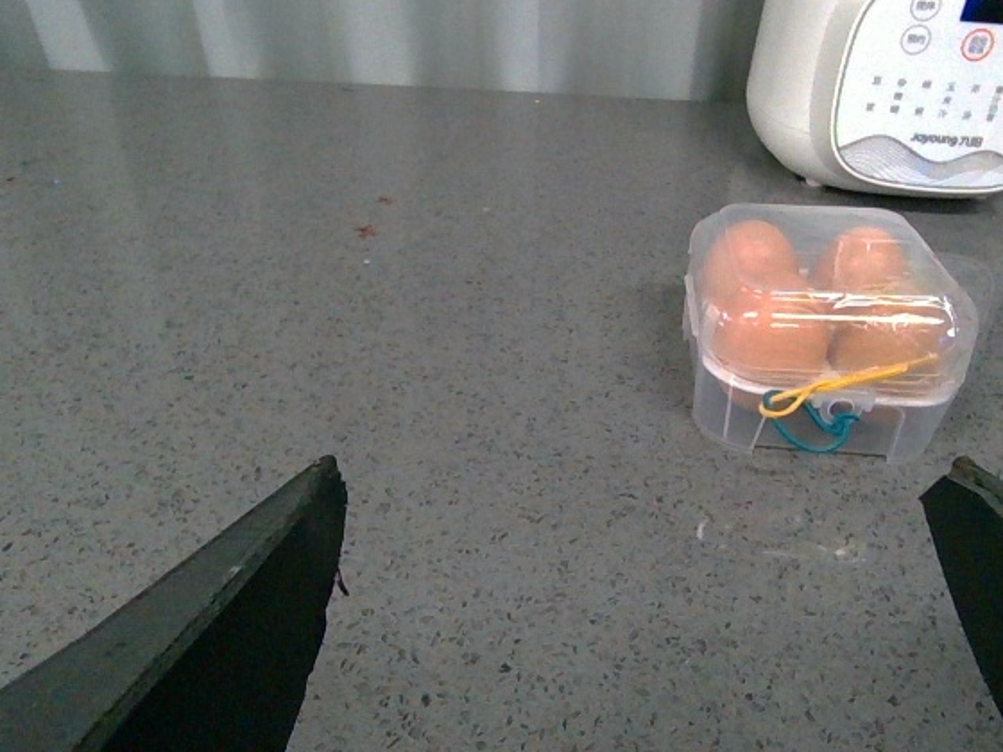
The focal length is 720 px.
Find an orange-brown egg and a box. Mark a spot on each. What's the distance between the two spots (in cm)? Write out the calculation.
Orange-brown egg: pixel (771, 335), depth ≈ 24.9 cm
Box: pixel (830, 323), depth ≈ 24.9 cm
Gap in the image plane ≈ 2.1 cm
Depth gap = 24.9 − 24.9 = 0.0 cm
Total distance = √(gap in the image plane² + depth gap²) = √(2.1² + 0.0²) = 2.1 cm
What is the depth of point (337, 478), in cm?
9.9
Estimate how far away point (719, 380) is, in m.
0.259
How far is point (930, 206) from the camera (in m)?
0.503
